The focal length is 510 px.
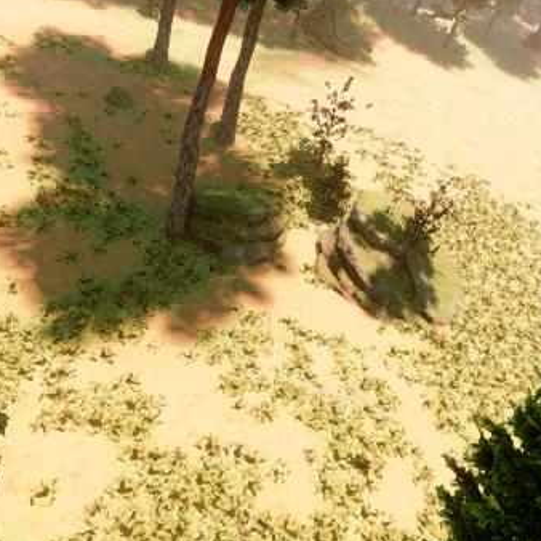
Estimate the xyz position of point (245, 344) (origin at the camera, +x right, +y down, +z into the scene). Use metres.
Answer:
(-0.86, 2.73, 20.76)

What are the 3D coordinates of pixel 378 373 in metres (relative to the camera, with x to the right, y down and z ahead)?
(4.49, 4.09, 21.48)

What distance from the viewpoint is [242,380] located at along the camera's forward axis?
62.6 ft

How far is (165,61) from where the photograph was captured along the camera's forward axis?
3605cm

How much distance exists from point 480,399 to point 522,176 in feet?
79.4

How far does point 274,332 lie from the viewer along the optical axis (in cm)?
2166

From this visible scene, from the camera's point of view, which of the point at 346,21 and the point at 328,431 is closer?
the point at 328,431

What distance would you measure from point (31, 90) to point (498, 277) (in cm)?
2851

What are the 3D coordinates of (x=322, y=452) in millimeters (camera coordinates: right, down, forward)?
(1784, 5742, 17681)

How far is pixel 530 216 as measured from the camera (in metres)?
34.2

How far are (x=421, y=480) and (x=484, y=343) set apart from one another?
334 inches

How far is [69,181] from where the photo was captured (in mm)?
24276

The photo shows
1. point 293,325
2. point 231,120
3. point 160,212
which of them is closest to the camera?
point 293,325

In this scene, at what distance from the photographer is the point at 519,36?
6823 centimetres

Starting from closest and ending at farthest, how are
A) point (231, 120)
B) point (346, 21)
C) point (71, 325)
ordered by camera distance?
point (71, 325), point (231, 120), point (346, 21)

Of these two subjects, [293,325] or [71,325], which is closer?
[71,325]

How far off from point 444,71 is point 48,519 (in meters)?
56.6

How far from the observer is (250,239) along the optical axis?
78.9 ft

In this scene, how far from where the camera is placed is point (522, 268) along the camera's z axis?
2920 centimetres

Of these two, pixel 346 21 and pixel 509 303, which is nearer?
pixel 509 303

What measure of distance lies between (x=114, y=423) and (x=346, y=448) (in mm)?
7421

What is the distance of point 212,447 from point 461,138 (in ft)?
114

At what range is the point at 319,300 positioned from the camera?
23794 millimetres
